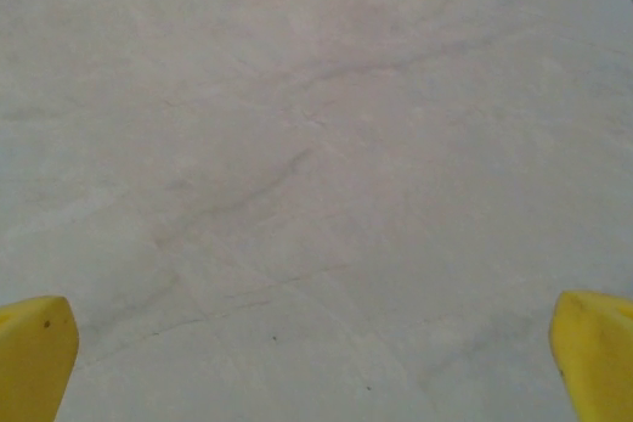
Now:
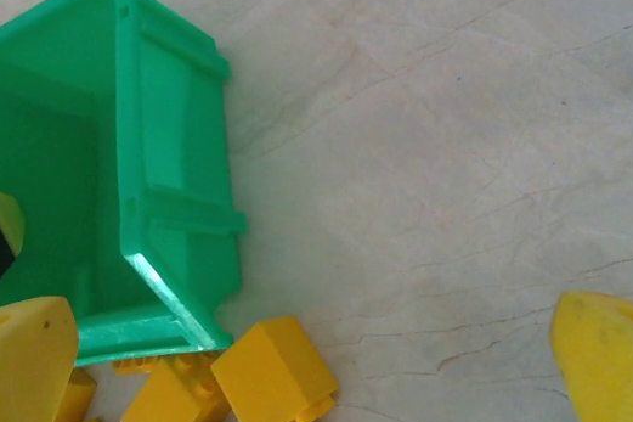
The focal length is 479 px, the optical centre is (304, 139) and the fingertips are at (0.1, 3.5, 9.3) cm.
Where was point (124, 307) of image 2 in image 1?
out of view
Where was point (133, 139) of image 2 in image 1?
out of view
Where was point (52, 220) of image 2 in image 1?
out of view
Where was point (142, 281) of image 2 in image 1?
out of view
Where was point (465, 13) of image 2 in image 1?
[292, 269]
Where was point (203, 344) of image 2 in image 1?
out of view
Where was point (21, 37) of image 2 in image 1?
out of view
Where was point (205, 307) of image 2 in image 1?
out of view
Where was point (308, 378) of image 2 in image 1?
out of view
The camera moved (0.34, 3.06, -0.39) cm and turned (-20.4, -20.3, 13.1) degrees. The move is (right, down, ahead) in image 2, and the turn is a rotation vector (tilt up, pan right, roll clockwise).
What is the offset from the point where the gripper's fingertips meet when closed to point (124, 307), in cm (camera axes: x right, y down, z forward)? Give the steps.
Match in image 1: out of view, so can't triangulate
Estimated depth ≈ 25.9 cm
Right of the camera = (x − centre x) × depth ÷ focal length = (124 − 304) × 25.9 ÷ 479 = -9.7 cm
Down from the camera = (y − centre y) × depth ÷ focal length = (307 − 139) × 25.9 ÷ 479 = 9.1 cm
Offset = (right, down, depth) − fingertips = (-9.7, 9.1, 25.9) − (0.1, 3.5, 9.3) = (-9.8, 5.6, 16.6) cm
If I closed now, would that point be between the fingertips? no
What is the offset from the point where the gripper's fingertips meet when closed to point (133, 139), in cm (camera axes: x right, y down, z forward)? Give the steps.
Match in image 1: out of view, so can't triangulate
Estimated depth ≈ 18.7 cm
Right of the camera = (x − centre x) × depth ÷ focal length = (133 − 304) × 18.7 ÷ 479 = -6.7 cm
Down from the camera = (y − centre y) × depth ÷ focal length = (139 − 139) × 18.7 ÷ 479 = 0.0 cm
Offset = (right, down, depth) − fingertips = (-6.7, 0.0, 18.7) − (0.1, 3.5, 9.3) = (-6.8, -3.5, 9.4) cm
If I closed now, would that point be between the fingertips? no
